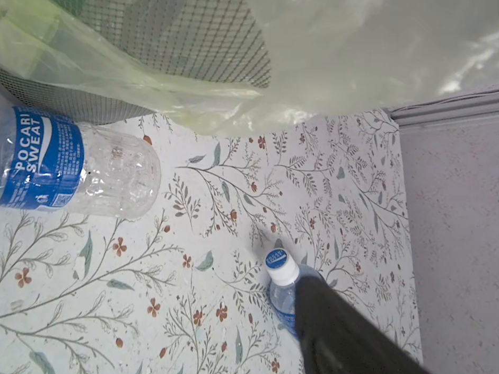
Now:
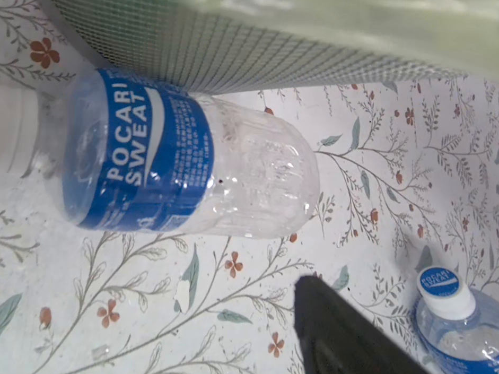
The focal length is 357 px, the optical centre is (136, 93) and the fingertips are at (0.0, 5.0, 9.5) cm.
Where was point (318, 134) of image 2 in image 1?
[186, 154]
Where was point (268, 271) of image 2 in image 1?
[147, 252]
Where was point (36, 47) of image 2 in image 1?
out of view
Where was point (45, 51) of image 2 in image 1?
out of view
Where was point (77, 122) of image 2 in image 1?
out of view
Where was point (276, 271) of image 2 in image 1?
[153, 253]
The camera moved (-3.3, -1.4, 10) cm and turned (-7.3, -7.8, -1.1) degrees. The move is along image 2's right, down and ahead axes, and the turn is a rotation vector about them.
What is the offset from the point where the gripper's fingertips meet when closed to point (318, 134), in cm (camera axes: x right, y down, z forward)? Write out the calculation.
In image 1: (186, 154)
Lens distortion: small
With the camera's turn undone = (186, 154) rotated by (7.3, 7.8, 1.1) degrees = (235, 110)
Shift in x = 235 - 318 = -83 px
Pixels from centre = 235 - 136 = 99 px
Depth = (focal length * move right - pixels from centre * move ahead) / shift = (357 * (-3.3) - 99 * 10) / (-83) = (-1178.1 - 990) / (-83) = -2168.1 / (-83) = 26.1 cm
Right of the camera: about 13.5 cm
Down from the camera: about 2.8 cm
Offset = (right, down, depth) - fingertips = (13.5, 2.8, 26.1) - (0.0, 5.0, 9.5) = (13.5, -2.2, 16.6) cm
Between the fingers? no
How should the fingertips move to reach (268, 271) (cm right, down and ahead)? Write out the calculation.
In image 1: (147, 252)
Lens distortion: small
With the camera's turn undone = (147, 252) rotated by (7.3, 7.8, 1.1) degrees = (192, 202)
Shift in x = 192 - 268 = -76 px
Pixels from centre = 192 - 136 = 56 px
Depth = (focal length * move right - pixels from centre * move ahead) / shift = (357 * (-3.3) - 56 * 10) / (-76) = (-1178.1 - 560) / (-76) = -1738.1 / (-76) = 22.9 cm
Right of the camera: about 8.6 cm
Down from the camera: about 10.7 cm
Offset = (right, down, depth) - fingertips = (8.6, 10.7, 22.9) - (0.0, 5.0, 9.5) = (8.6, 5.7, 13.4) cm
Between the fingers? no
